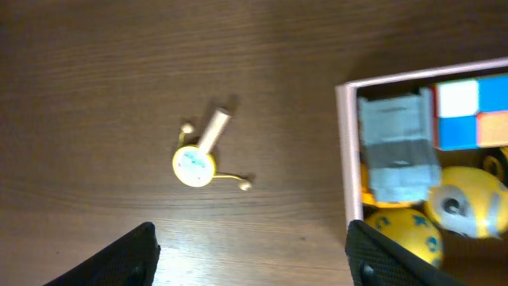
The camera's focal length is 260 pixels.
Operator: How much more forward travel do the fingers need to be level with the small rattle toy?
Options: 186 mm | 31 mm | 56 mm | 102 mm
Robot: 186 mm
Operator: Are the gripper and the small rattle toy aligned to within 50 mm?
Options: No | Yes
Robot: No
